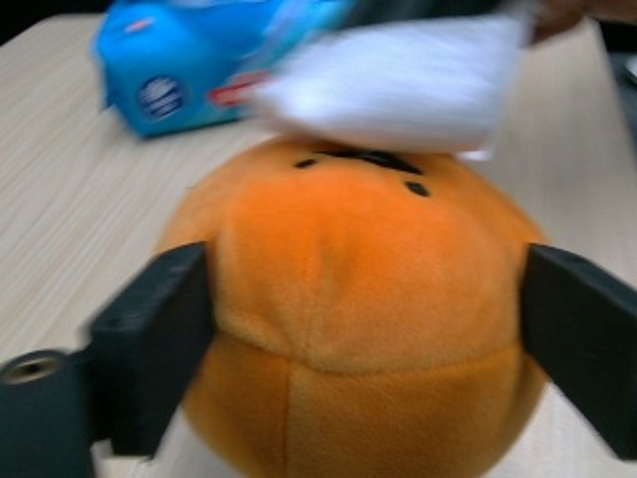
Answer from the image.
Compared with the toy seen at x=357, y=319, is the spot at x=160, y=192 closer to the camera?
Nope
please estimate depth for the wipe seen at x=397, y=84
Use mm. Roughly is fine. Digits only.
90
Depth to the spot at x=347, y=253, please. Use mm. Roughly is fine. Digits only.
76
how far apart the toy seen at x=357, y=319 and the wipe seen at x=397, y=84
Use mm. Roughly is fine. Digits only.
50
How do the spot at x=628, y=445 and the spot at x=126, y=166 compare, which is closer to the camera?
spot at x=628, y=445
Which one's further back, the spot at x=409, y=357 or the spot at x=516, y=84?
spot at x=516, y=84
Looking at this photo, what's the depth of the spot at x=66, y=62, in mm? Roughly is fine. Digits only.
428
